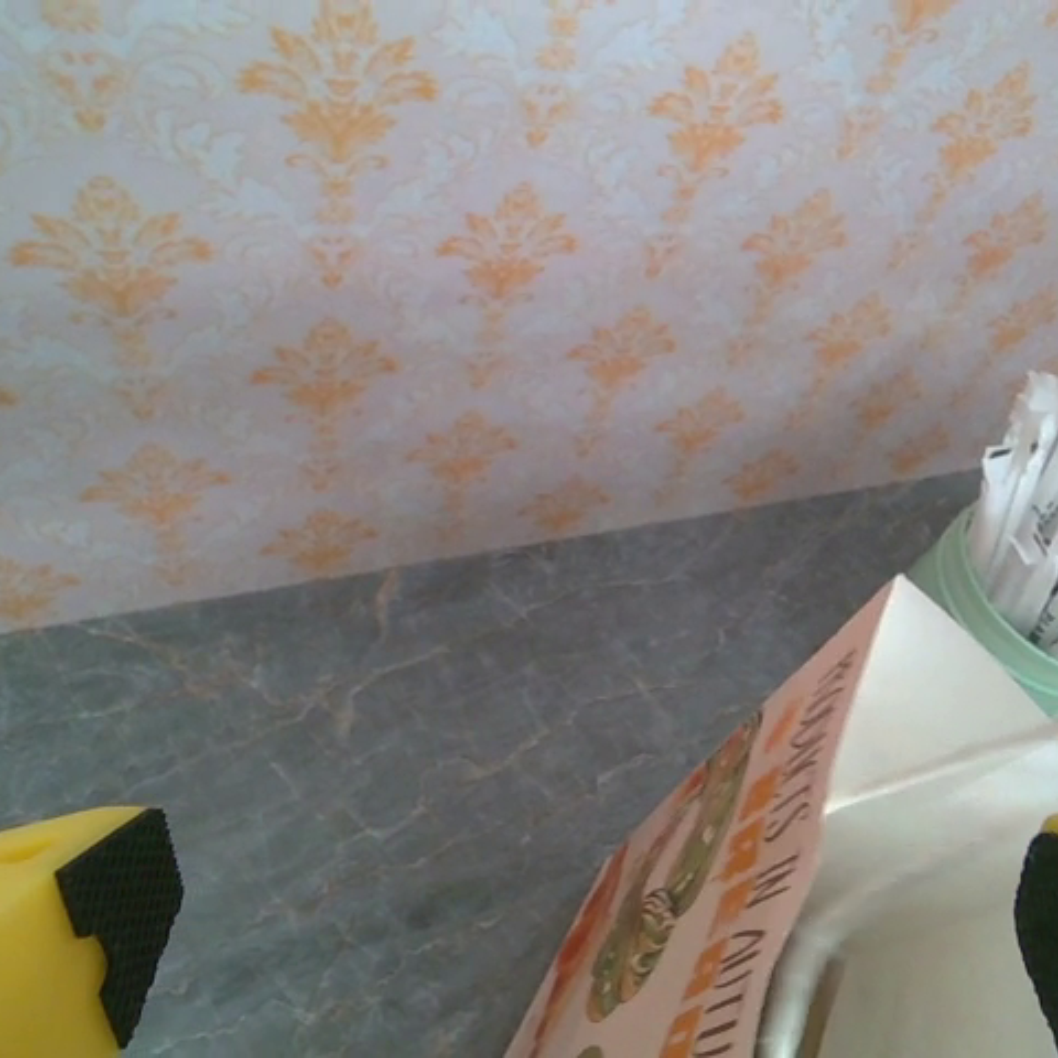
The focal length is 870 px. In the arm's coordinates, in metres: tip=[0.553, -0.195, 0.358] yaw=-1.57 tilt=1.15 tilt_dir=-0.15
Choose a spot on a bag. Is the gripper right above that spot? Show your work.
Bag: pixel (869, 770)
Where the gripper would land: below the image
Gap right in the image: about 0.085 m
Gap up in the image: about 0.048 m
Image right, in the arm's axes = (cos(yaw), sin(yaw)) = (cos(-1.57), sin(-1.57)) = (0.001, -1.000)
Image up, in the arm's axes = (-sin(yaw), cos(yaw)) = (1.000, 0.001)
Move = gap right * image right + gap up * image up = 0.085 * (0.001, -1.000) + 0.048 * (1.000, 0.001) = (0.048, -0.085) m
New position = tip + move = (0.553, -0.195) + (0.048, -0.085) = (0.601, -0.280) m
Length of the move = sqrt(0.048^2 + (-0.085)^2) = 0.098 m
Lined up (within 0.02 m)? 0.098 >= 0.02, so no
